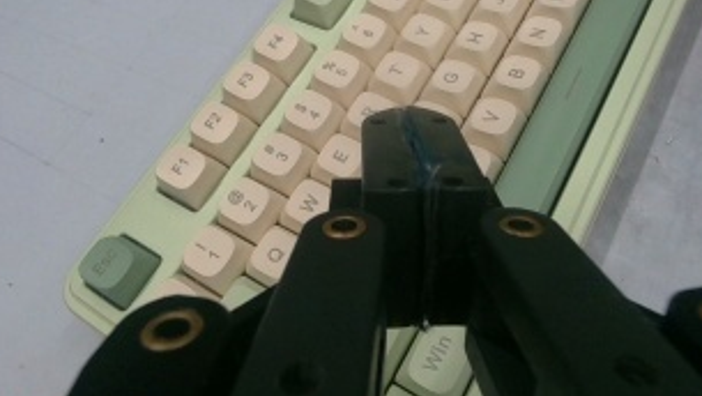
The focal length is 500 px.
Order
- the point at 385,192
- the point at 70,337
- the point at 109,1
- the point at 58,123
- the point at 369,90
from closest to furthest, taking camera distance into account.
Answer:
the point at 385,192 < the point at 369,90 < the point at 70,337 < the point at 58,123 < the point at 109,1

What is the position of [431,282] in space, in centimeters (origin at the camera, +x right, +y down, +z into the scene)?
(1.4, 1.5, 8.9)

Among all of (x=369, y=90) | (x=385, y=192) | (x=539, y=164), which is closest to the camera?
(x=385, y=192)

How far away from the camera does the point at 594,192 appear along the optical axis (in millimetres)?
149

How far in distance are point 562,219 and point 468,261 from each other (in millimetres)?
73

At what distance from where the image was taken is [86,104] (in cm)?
25.3

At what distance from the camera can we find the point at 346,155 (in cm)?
16.3

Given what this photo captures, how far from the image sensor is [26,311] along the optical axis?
20.6cm

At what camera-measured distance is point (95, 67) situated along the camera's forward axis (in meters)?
0.26

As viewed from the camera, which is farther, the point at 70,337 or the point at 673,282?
the point at 70,337

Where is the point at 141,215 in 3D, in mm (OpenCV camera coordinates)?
(-72, 6, 175)

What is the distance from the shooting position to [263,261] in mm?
153

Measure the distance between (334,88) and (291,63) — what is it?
0.88 inches

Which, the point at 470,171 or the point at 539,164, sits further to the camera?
the point at 539,164

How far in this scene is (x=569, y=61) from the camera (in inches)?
6.34

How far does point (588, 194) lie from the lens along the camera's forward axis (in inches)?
5.85

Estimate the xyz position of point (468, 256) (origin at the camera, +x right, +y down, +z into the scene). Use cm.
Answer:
(2.1, 1.0, 8.7)

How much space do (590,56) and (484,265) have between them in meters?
0.12

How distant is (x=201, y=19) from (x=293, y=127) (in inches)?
4.99

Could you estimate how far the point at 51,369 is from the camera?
19.2cm

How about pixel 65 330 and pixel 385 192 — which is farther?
pixel 65 330

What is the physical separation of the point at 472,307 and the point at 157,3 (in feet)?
0.85

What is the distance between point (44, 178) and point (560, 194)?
22.3cm
